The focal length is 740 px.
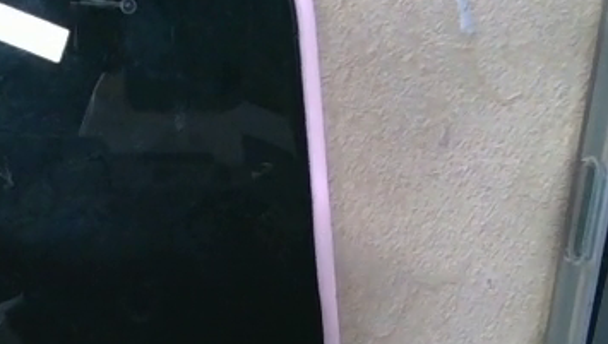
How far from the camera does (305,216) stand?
0.132 m

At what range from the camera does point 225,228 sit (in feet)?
0.425

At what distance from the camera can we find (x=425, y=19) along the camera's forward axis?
0.145 m

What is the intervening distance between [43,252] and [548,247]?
0.327ft

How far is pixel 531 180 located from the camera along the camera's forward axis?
154 mm

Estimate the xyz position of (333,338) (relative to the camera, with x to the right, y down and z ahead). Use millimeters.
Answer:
(5, 31, 138)

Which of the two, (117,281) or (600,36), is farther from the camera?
(600,36)

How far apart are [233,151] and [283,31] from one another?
0.021 meters

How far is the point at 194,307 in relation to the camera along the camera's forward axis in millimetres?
131

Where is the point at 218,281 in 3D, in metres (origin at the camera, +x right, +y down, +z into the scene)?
(-0.015, 0.020, 0.131)

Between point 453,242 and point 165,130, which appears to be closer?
point 165,130

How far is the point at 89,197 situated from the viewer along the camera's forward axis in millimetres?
124

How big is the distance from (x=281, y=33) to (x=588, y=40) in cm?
6.1

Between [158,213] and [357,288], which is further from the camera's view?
[357,288]

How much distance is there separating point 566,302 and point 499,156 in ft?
0.103

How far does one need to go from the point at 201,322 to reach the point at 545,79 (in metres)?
0.079

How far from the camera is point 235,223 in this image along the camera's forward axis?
13.0cm

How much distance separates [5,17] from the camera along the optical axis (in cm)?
11.7

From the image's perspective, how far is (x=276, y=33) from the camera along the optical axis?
0.126 metres

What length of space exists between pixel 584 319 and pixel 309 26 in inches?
3.04

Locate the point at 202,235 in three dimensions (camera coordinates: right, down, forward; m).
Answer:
(-0.018, 0.011, 0.129)
